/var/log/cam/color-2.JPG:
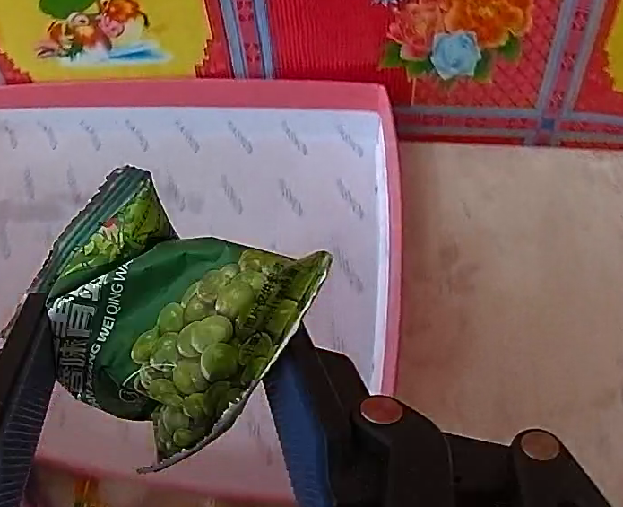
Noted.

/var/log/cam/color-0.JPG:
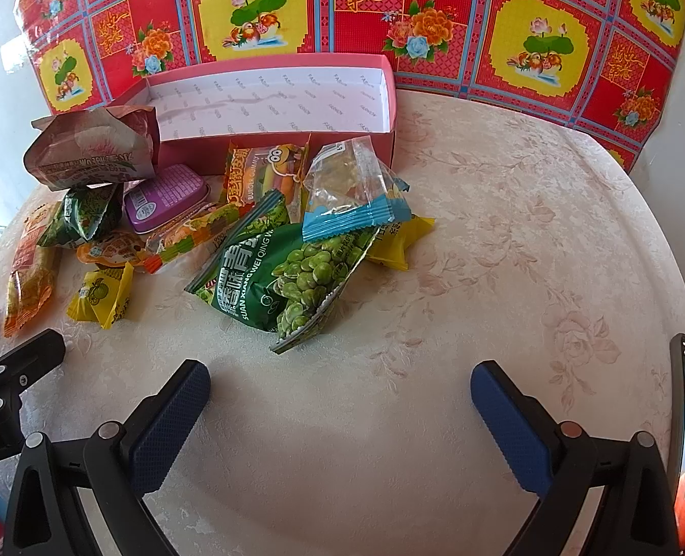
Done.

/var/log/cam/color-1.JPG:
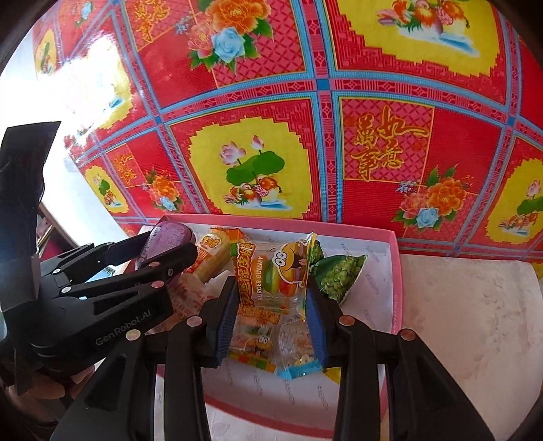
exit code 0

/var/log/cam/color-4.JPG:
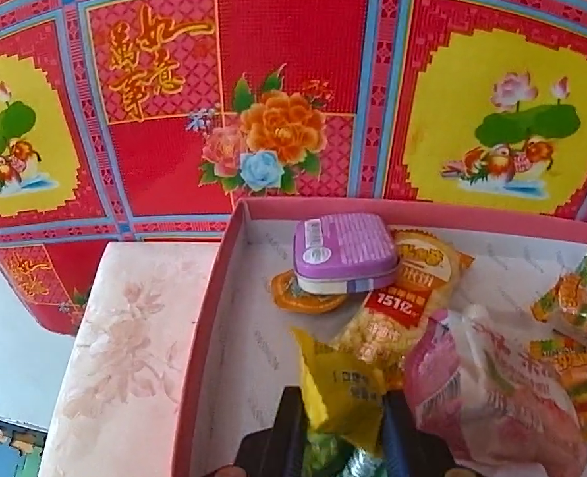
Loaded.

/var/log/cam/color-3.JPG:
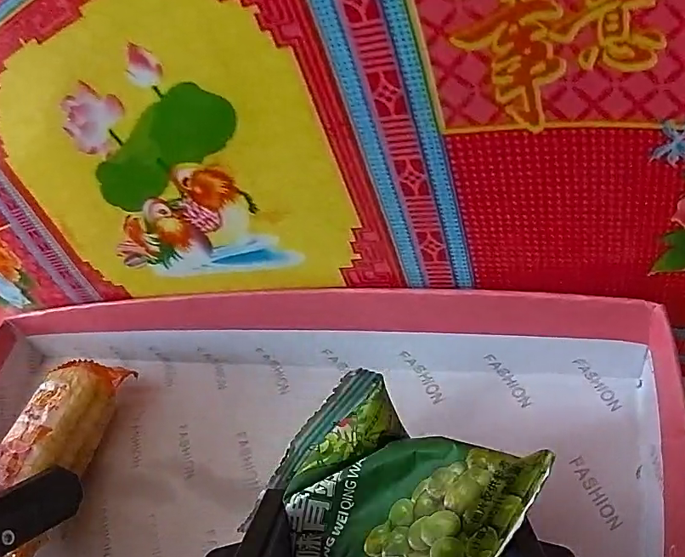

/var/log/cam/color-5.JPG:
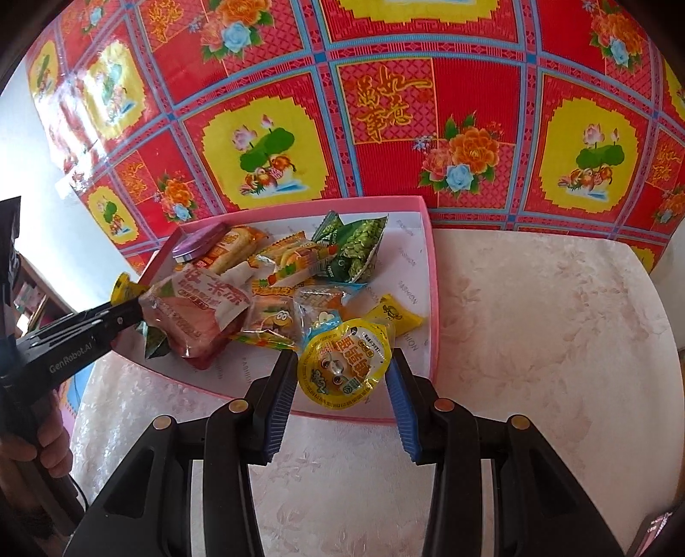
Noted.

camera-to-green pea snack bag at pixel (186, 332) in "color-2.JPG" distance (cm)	9.7
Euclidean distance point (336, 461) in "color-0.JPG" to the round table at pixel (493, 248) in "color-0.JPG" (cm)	12.8
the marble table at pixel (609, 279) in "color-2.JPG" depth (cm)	22.1
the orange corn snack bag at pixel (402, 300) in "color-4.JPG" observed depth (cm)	17.5
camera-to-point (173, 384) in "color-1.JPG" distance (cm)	4.2
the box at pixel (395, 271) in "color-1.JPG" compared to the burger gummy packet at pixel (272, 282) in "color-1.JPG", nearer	burger gummy packet
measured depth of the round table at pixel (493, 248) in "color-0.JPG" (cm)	15.3
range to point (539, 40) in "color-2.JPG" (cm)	21.8
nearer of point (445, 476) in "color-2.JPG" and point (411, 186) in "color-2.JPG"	point (445, 476) in "color-2.JPG"
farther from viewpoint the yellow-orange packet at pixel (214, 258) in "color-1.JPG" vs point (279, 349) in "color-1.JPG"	yellow-orange packet at pixel (214, 258) in "color-1.JPG"
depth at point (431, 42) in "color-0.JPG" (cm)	23.4
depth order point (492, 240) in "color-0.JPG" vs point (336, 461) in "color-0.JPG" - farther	point (492, 240) in "color-0.JPG"
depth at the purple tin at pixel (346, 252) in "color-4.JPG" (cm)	17.7
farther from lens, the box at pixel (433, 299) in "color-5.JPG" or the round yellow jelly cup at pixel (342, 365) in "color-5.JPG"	box
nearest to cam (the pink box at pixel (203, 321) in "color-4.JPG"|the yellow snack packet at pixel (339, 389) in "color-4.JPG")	yellow snack packet
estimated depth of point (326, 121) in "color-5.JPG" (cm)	17.1
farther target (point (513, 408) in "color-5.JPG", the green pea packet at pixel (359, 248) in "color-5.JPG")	green pea packet at pixel (359, 248) in "color-5.JPG"
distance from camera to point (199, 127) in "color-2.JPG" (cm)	26.5
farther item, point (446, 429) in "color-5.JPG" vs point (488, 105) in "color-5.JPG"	point (488, 105) in "color-5.JPG"
